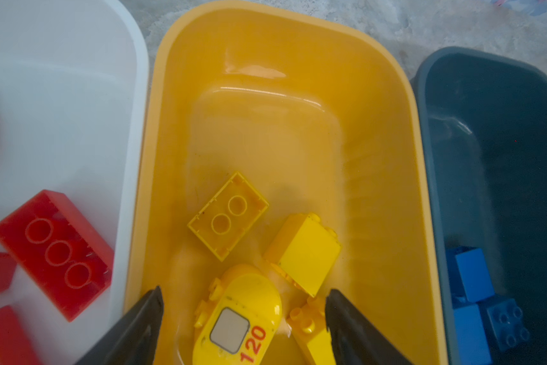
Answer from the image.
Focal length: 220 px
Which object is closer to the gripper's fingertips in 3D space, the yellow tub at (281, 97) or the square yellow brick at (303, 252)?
square yellow brick
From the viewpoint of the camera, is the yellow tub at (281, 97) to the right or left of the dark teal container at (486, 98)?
left
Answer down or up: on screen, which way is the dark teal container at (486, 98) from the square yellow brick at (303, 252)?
up
